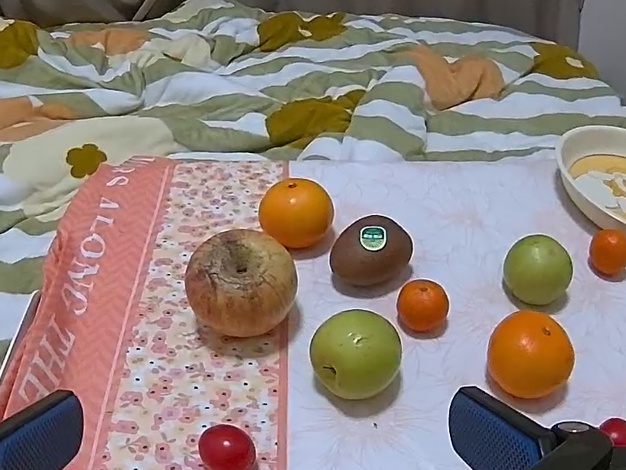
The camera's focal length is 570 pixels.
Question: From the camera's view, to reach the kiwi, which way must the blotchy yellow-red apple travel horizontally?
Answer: Right.

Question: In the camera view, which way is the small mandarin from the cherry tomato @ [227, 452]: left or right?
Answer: Right.

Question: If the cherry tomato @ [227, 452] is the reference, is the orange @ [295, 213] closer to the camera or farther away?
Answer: Farther.

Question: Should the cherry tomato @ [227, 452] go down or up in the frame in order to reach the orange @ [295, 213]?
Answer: Up.

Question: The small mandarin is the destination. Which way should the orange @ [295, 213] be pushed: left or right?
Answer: Right.

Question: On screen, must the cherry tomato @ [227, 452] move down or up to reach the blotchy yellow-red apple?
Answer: Up.

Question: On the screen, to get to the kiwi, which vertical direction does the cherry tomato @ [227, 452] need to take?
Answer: Up.

